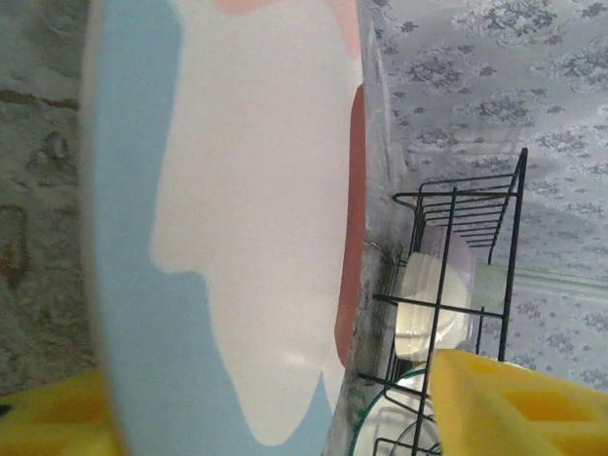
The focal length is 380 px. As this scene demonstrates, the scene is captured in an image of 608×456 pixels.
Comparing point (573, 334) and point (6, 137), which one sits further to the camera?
point (573, 334)

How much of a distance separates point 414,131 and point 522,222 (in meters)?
0.311

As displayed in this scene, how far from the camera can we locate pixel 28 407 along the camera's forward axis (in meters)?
0.064

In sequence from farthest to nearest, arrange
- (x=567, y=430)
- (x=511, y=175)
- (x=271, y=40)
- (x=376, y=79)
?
(x=511, y=175), (x=376, y=79), (x=271, y=40), (x=567, y=430)

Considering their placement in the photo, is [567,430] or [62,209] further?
[62,209]

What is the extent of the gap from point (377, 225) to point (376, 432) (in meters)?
0.209

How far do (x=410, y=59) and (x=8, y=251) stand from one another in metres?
0.358

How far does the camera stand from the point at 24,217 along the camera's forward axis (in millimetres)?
77

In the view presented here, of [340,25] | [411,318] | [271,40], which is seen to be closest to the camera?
[271,40]

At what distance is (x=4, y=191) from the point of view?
7.3cm

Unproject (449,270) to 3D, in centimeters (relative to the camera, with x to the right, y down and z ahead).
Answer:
(14.7, 4.3, 38.3)

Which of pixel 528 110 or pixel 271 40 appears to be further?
pixel 528 110

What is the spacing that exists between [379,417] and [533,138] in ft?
1.124

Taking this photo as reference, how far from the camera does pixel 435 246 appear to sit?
0.470 meters

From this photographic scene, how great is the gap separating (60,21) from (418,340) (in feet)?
1.167

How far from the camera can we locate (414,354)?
36.5 centimetres

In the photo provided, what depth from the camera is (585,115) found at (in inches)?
14.43

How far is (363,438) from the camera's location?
37.7 cm

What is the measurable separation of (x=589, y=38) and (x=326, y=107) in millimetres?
241

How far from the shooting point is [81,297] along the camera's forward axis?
3.58 inches

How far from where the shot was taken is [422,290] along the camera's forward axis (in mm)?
365

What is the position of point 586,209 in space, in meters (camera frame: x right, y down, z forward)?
(0.407, -0.026, 0.543)

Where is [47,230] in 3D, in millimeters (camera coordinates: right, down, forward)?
(-55, 1, 81)
